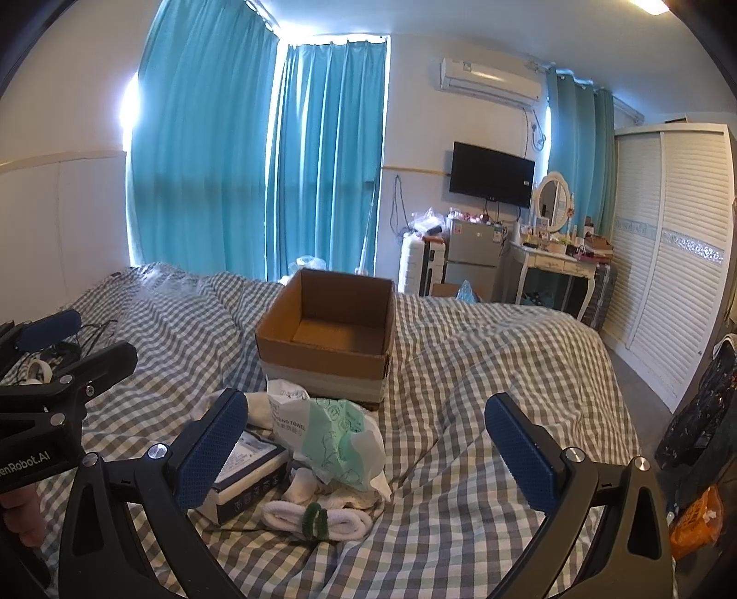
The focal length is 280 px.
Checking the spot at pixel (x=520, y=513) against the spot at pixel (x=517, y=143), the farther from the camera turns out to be the spot at pixel (x=517, y=143).
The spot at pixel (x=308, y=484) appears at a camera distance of 24.3 cm.
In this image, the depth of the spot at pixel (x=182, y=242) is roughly 123.2 cm.
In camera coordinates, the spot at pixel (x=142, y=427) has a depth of 23.6 cm.
